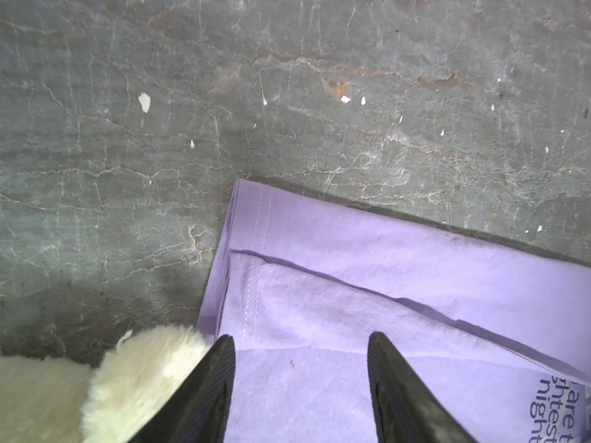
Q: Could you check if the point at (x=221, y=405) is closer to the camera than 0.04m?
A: no
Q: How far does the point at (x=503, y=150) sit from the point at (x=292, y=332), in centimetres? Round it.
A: 23
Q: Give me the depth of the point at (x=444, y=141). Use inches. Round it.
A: 8
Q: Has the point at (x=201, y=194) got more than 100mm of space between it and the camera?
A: yes
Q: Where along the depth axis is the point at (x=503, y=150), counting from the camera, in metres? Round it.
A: 0.21
